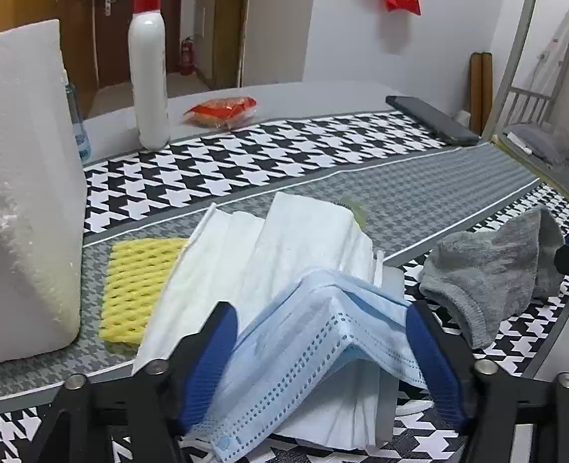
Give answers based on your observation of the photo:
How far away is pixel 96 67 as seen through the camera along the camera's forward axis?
2.663 metres

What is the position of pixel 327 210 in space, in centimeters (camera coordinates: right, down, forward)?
(2.3, -1.1, 16.1)

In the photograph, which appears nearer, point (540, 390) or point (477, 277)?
point (540, 390)

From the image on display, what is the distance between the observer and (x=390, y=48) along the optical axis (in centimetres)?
133.4

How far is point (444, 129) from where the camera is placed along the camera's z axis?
375 millimetres

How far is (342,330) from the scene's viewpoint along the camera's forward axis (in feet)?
0.311

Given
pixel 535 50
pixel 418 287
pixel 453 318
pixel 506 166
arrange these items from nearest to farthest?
1. pixel 453 318
2. pixel 418 287
3. pixel 506 166
4. pixel 535 50

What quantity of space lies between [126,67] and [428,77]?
10.550ft

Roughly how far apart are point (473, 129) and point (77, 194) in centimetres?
241.7

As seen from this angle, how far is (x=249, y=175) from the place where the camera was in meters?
0.273

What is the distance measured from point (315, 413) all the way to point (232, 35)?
2.845 meters

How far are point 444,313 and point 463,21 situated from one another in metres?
2.102

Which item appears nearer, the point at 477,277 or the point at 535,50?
the point at 477,277

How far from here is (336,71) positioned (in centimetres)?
131.5

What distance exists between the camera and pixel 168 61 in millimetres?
3078

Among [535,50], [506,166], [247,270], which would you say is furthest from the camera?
[535,50]

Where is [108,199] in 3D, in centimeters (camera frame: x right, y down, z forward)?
(-15.8, -2.7, 23.8)

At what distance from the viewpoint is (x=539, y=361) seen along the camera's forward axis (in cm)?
13.8

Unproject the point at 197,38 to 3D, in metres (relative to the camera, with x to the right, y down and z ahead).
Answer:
(-1.048, -2.136, 2.838)

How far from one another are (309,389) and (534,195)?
1.273 feet

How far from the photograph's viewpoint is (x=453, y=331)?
16.2cm

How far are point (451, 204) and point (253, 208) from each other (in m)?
0.185

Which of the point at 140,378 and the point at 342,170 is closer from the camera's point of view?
the point at 140,378
